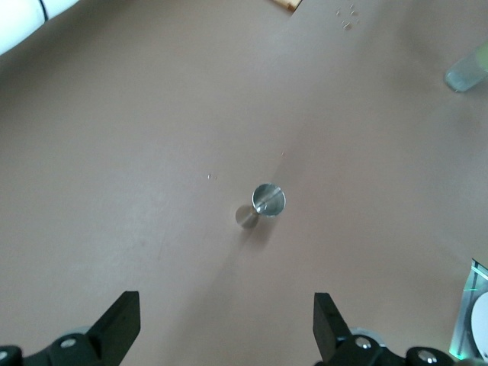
**Question:** 30cm forward along the gripper axis — would that still leave it short of the shiny hourglass-shaped metal jigger at x=263, y=204?
**Answer:** No

**Question:** To point the jaws dead-on at the shiny hourglass-shaped metal jigger at x=263, y=204, how much should they move horizontally and vertically in the gripper's frame? In centimetres, please.
**Answer:** 3.3 to the right, 1.6 up

